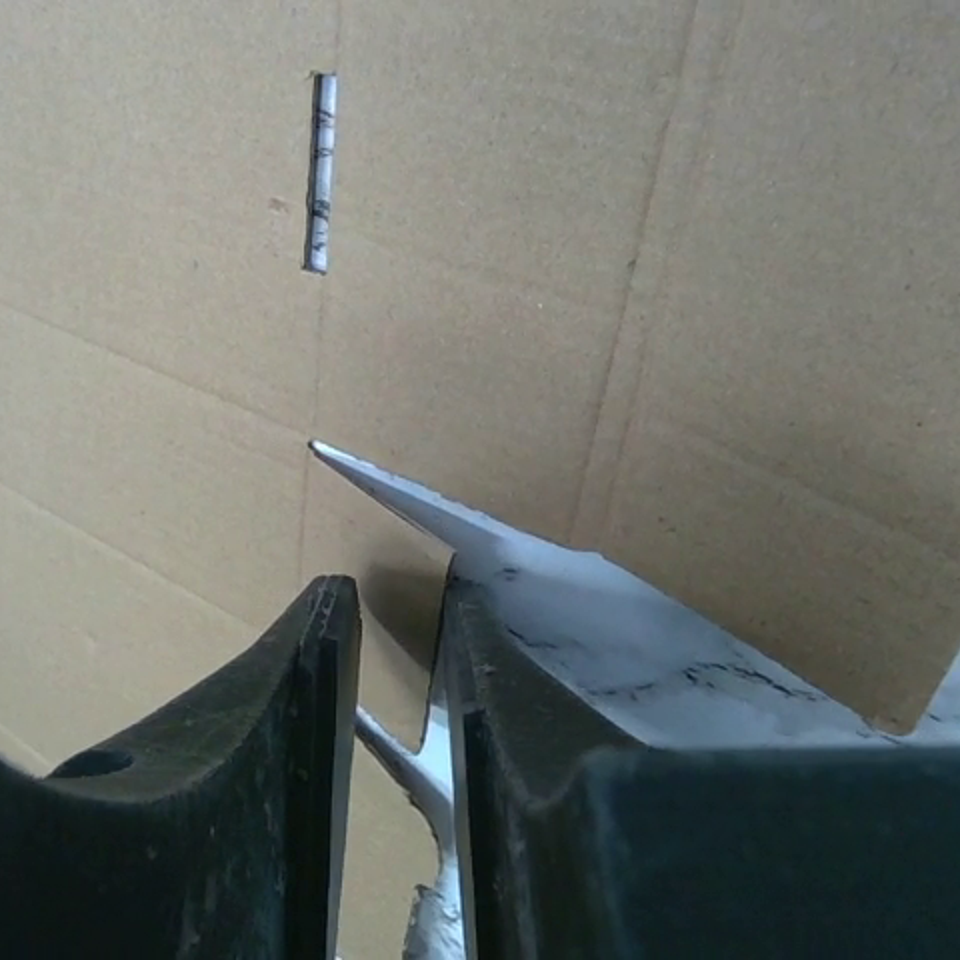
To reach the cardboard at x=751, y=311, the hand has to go right.
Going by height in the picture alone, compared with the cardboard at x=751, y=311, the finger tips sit lower.
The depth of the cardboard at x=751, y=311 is 0.11 m.
